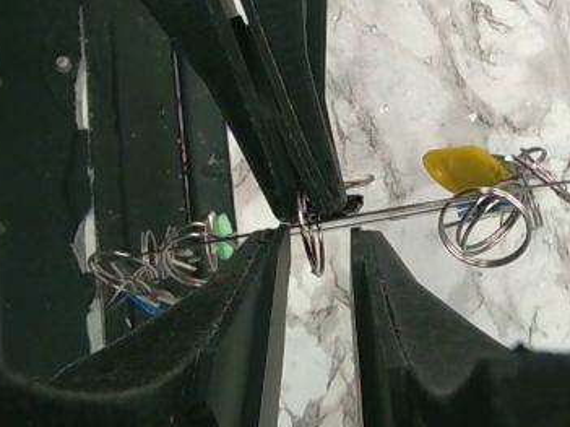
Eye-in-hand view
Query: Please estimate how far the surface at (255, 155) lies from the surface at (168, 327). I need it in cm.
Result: Roughly 6.5 centimeters
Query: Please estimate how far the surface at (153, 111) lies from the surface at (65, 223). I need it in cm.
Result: Roughly 9.5 centimeters
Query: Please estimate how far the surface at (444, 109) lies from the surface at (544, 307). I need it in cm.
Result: Roughly 15.5 centimeters
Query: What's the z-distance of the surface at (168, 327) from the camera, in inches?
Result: Roughly 3.6 inches
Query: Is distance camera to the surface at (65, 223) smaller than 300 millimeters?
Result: No
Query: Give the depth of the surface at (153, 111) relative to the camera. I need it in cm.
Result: Roughly 45.2 centimeters
